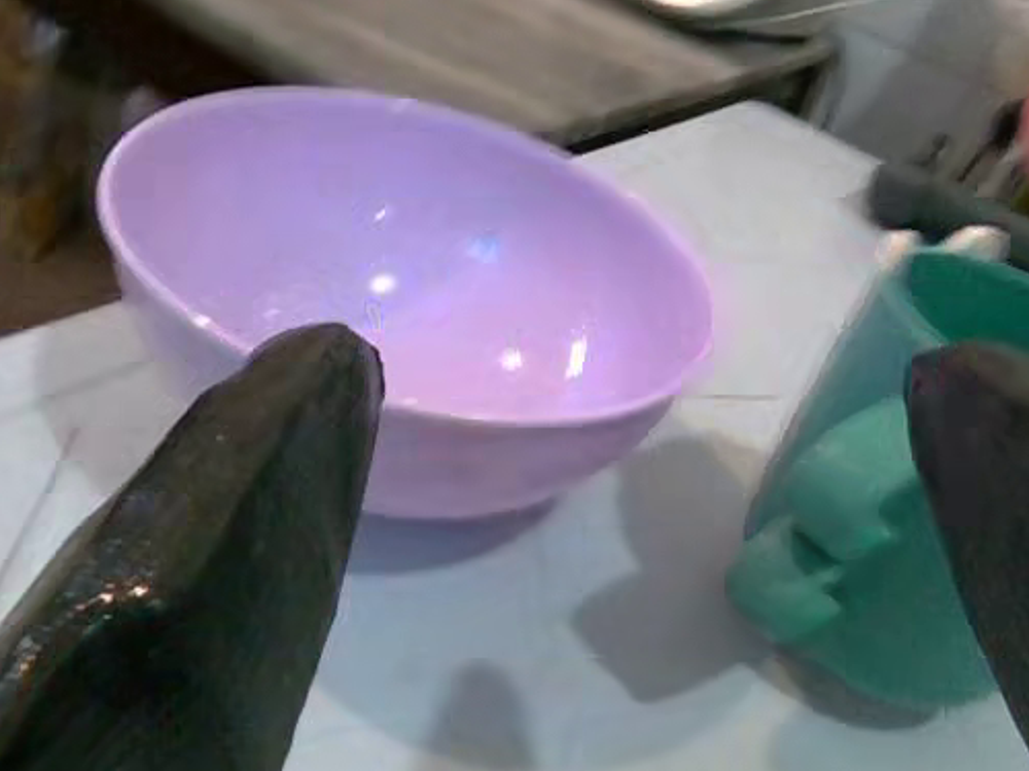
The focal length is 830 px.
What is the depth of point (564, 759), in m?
0.17
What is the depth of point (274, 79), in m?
0.46
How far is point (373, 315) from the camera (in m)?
0.25
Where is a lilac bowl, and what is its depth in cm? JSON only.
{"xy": [534, 311], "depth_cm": 25.6}
